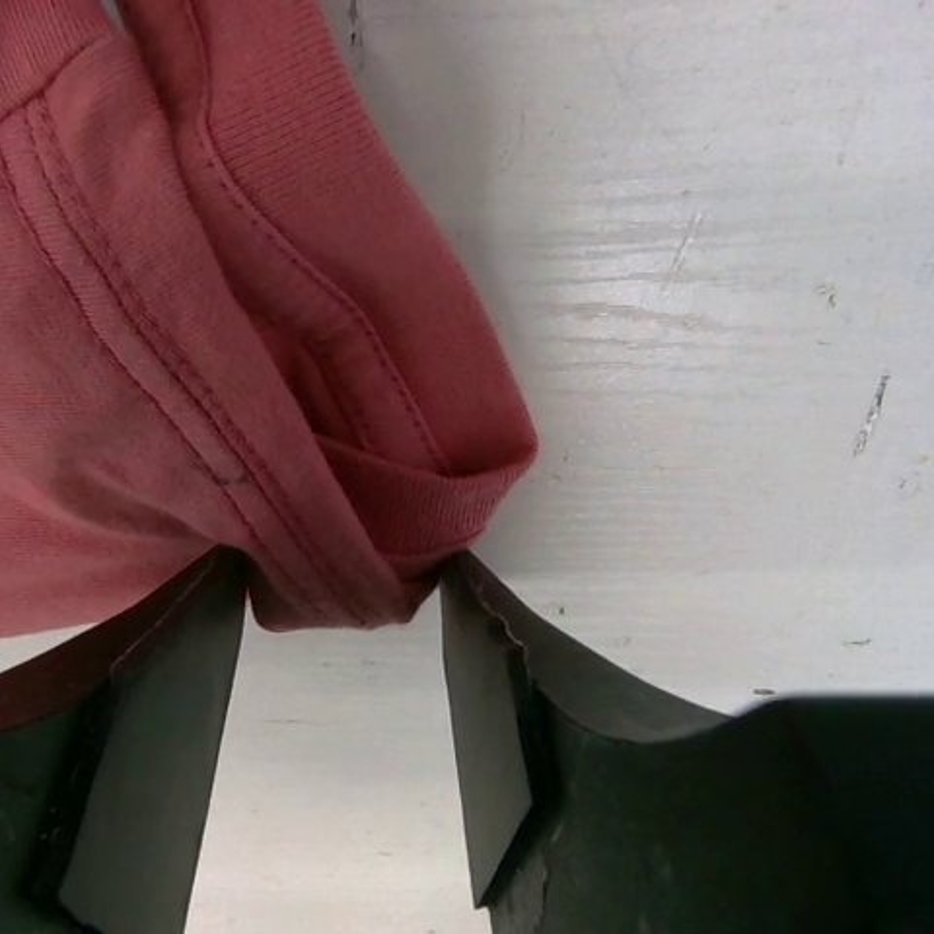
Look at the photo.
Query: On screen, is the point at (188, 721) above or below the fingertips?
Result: below
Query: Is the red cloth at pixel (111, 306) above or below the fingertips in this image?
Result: above
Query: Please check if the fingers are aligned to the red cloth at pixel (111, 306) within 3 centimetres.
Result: no
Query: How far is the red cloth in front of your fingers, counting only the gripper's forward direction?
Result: around 0.8 centimetres
